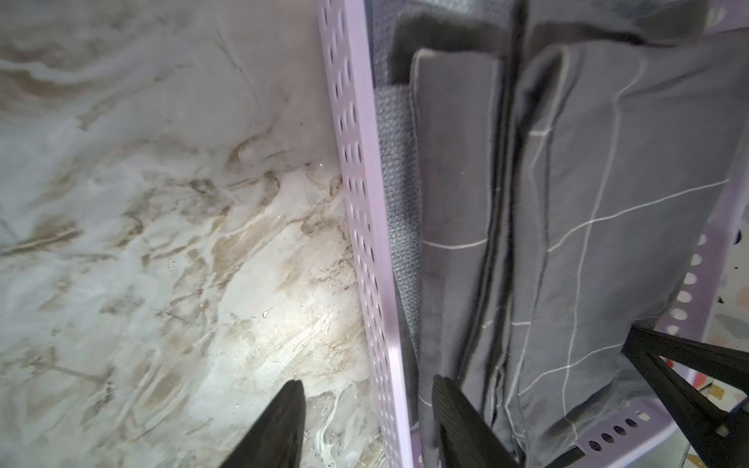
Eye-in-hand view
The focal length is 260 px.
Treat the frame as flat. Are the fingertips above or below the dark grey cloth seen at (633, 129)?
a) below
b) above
a
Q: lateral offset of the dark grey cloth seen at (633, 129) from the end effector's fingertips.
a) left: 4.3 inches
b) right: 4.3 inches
b
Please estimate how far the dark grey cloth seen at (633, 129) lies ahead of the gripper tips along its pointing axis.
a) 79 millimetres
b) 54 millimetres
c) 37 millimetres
b
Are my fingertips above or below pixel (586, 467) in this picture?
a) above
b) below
a
